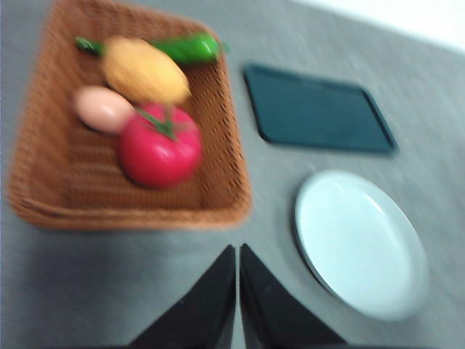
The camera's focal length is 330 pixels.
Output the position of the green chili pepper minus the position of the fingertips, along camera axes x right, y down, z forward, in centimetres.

-6.5, -18.1, 27.5

